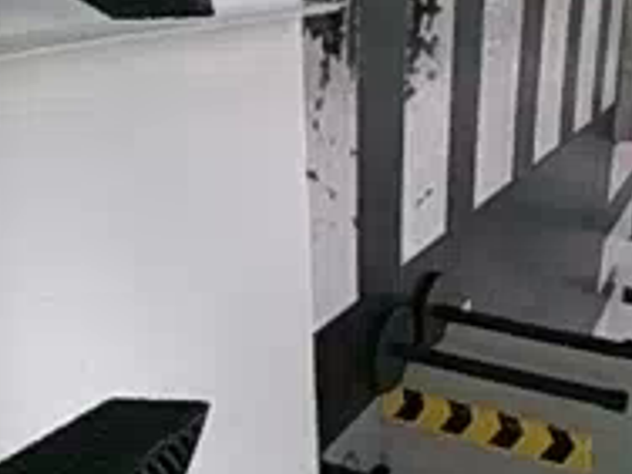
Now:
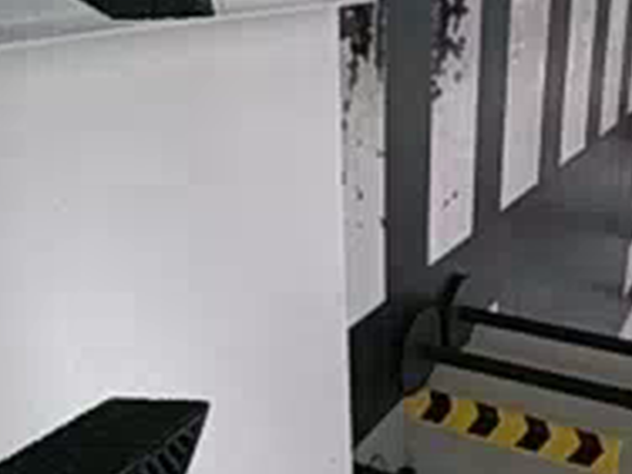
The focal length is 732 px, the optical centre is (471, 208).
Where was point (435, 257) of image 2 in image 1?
[408, 255]
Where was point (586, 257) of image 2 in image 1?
[561, 254]
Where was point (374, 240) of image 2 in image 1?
[347, 239]
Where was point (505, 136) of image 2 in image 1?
[479, 134]
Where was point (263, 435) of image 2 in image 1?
[228, 442]
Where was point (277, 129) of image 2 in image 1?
[240, 137]
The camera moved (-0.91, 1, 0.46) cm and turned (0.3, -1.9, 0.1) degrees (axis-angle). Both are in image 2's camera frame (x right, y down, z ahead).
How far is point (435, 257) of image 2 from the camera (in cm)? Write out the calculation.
In image 1: (408, 255)
Lens distortion: small
Corrected for the turn = (408, 255) rotated by (-0.3, 1.9, -0.1) degrees = (432, 259)
Shift in x = 432 - 435 = -3 px, too small to triangulate
Depth by eye ≈ 279.0 cm
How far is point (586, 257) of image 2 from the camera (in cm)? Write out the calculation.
In image 1: (561, 254)
Lens distortion: small
Corrected for the turn = (561, 254) rotated by (-0.3, 1.9, -0.1) degrees = (586, 258)
Shift in y = 258 - 257 = 1 px, too small to triangulate
Depth by eye ≈ 533.0 cm
